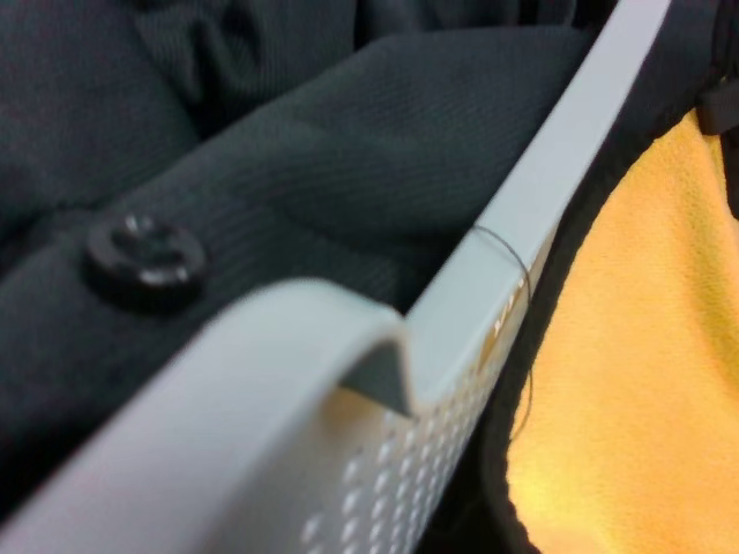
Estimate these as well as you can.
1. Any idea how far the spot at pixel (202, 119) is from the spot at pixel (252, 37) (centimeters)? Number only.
2.2
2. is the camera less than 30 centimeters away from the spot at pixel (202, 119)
Yes.
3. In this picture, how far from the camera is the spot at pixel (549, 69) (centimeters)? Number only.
14.0
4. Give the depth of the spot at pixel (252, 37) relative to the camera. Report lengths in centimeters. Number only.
16.0
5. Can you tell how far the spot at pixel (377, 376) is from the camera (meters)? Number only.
0.062
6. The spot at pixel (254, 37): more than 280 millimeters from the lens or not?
No.
